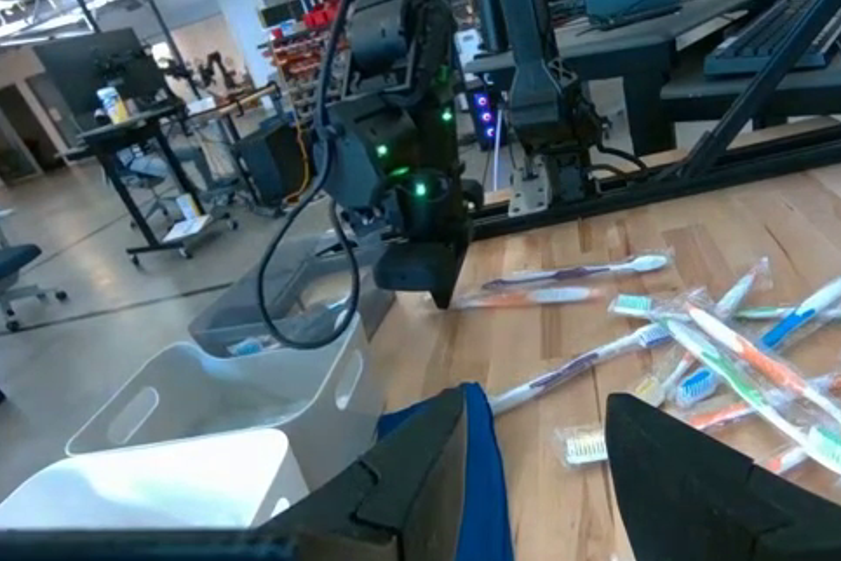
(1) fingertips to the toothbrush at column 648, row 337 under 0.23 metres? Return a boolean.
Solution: false
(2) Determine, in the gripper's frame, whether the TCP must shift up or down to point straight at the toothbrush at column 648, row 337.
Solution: down
